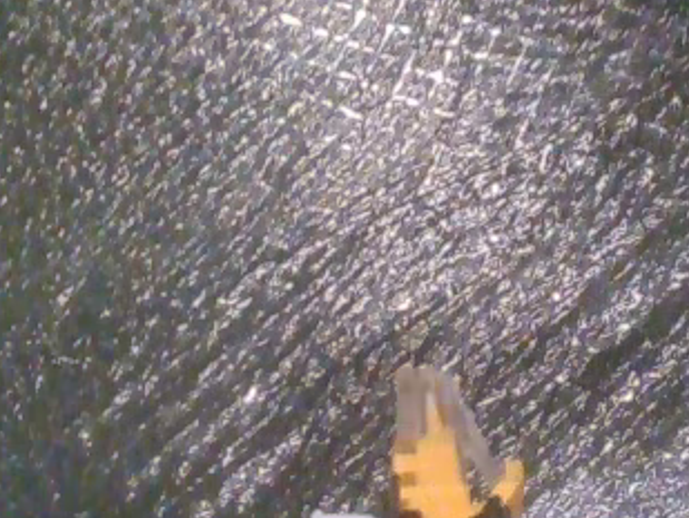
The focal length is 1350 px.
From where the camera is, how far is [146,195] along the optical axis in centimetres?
36.5

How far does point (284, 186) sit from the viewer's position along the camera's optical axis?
0.361m

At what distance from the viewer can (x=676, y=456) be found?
0.337 m

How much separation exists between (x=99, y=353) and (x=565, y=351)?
121 millimetres

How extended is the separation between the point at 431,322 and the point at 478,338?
1.3 cm

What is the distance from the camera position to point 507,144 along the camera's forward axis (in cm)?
35.6

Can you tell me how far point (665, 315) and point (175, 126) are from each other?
13.9 cm

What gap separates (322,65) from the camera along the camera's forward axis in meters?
0.365

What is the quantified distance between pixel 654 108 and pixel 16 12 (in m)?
0.173

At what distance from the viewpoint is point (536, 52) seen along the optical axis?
1.177 feet

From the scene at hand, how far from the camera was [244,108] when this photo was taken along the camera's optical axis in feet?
1.200

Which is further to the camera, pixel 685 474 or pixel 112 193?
pixel 112 193

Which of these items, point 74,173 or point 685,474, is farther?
point 74,173

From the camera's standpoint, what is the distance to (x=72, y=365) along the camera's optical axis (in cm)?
36.0

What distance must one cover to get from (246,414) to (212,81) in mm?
89

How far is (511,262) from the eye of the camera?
13.80 inches

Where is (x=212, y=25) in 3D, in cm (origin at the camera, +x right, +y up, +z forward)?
(-3.5, 6.3, 37.0)

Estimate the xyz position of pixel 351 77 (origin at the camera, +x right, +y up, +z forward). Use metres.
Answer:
(0.002, 0.049, 0.364)

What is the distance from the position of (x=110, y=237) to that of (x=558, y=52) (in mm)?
128

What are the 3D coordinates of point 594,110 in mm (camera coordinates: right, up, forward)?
(66, 39, 354)
